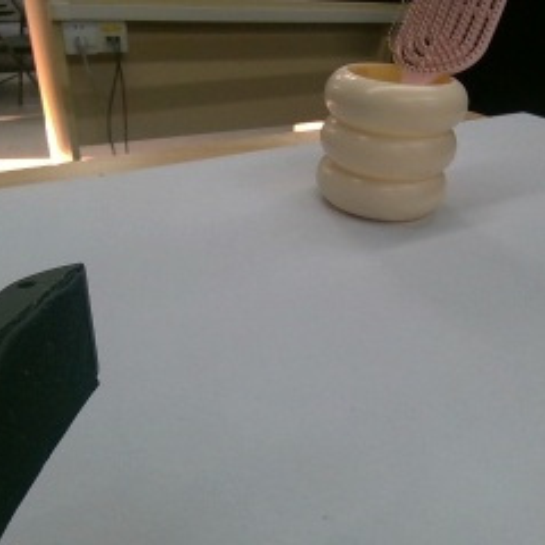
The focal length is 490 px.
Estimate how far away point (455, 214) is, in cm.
39.7
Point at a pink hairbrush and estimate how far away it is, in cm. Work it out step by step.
Pixel: (441, 32)
Endpoints: (391, 42), (489, 42)
Span in pixels = 489 − 391 = 98 px
True span ≈ 6.5 cm
Distance = focal length × true span ÷ span in pixels = 490 × 6.5 ÷ 98 = 32.5 cm
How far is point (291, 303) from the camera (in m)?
0.28
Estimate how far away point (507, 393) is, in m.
0.23
